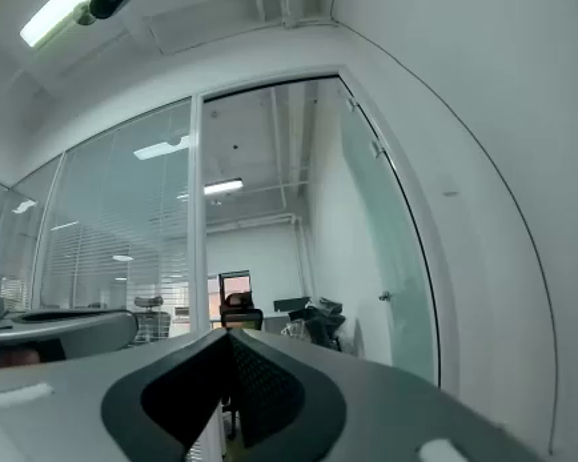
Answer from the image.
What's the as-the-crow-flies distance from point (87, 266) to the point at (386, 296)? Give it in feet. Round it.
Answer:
7 ft.
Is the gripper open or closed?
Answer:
The gripper looks closed, with its dark fingers meeting at the tip.
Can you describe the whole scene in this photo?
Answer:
This is a wide, distorted view of an office interior with pale walls and glass partitions fitted with blinds. A glass door stands open onto a room with an office chair and some dark items piled near the wall. Bright ceiling lights and exposed pipes can be seen overhead.
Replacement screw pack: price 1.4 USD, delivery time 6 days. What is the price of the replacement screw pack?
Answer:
The replacement screw pack costs 1.4 USD.
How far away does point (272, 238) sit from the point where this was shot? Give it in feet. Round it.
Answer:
17 ft.
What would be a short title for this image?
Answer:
Office doorway seen past a gripper
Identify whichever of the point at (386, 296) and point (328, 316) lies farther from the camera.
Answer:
Point (328, 316).
